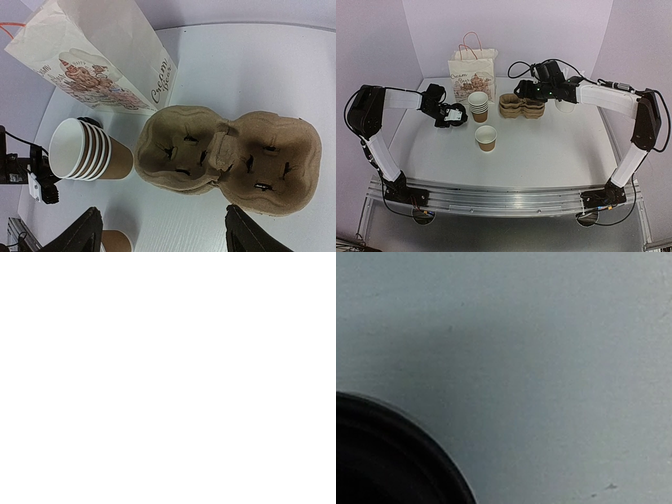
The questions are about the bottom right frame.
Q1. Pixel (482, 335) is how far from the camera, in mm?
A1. 111 mm

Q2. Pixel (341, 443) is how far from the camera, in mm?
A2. 96 mm

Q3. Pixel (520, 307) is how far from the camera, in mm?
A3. 107 mm

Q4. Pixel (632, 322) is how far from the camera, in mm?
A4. 100 mm

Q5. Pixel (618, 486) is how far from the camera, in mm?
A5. 108 mm

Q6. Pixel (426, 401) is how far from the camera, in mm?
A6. 118 mm

